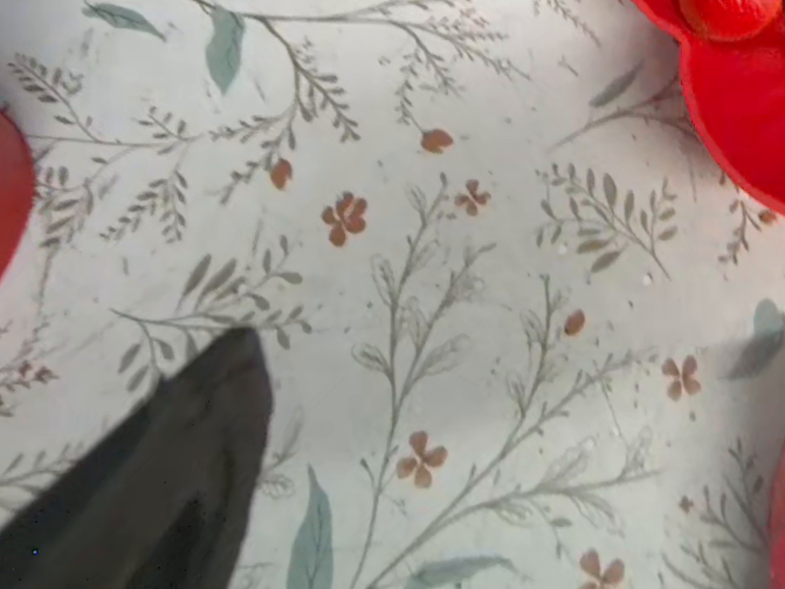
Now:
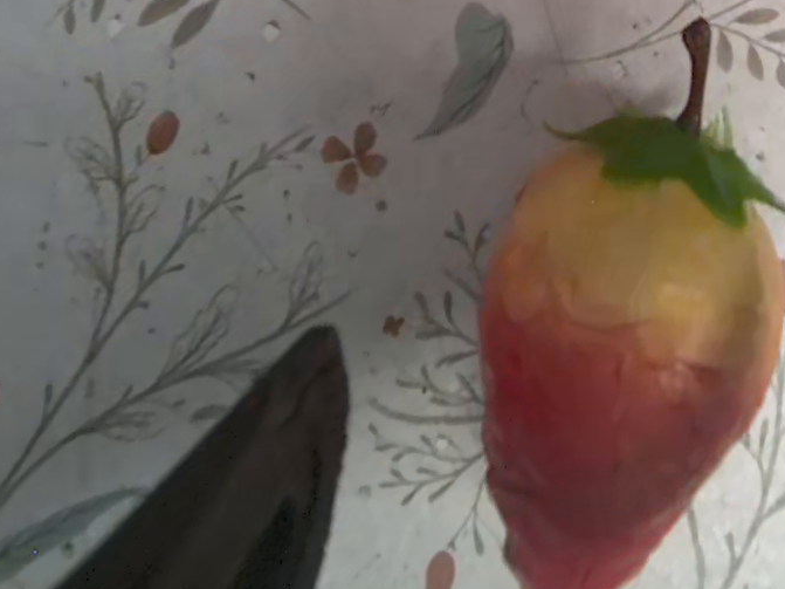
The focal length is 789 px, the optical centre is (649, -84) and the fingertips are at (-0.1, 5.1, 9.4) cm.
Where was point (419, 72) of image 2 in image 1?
[729, 333]
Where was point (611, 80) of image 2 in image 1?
out of view
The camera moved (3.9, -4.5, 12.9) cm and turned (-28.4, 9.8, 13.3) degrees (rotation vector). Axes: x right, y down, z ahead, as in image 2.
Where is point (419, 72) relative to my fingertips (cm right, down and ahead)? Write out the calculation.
Same point in image 1: (729, 333)
Lens distortion: small
Without the rotation = (729, 333) rotated by (28.4, -9.8, -13.3) degrees = (631, -101)
Disparity in x = 631 - 419 = 212 px
Pixels from centre = 631 - 649 = -18 px
Depth = (focal length · move right - pixels from centre · move ahead) / disparity = (789 · 3.9 - (-18) · 12.9) / 212 = (3077.1 - (-232.2)) / 212 = 3309.3 / 212 = 15.6 cm
Right of the camera ≈ -4.5 cm
Down from the camera ≈ 2.9 cm
Offset = (right, down, depth) - fingertips = (-4.5, 2.9, 15.6) - (-0.1, 5.1, 9.4) = (-4.4, -2.2, 6.2) cm
If I closed now, would that point be between the fingertips? no
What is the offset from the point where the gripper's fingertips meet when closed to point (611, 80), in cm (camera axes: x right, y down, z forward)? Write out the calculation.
Same point in image 1: out of view, so can't triangulate
Estimated depth ≈ 16.7 cm
Right of the camera ≈ -0.8 cm
Down from the camera ≈ 3.2 cm
Offset = (right, down, depth) - fingertips = (-0.8, 3.2, 16.7) - (-0.1, 5.1, 9.4) = (-0.7, -1.9, 7.3) cm
If I closed now, would that point be between the fingertips? no
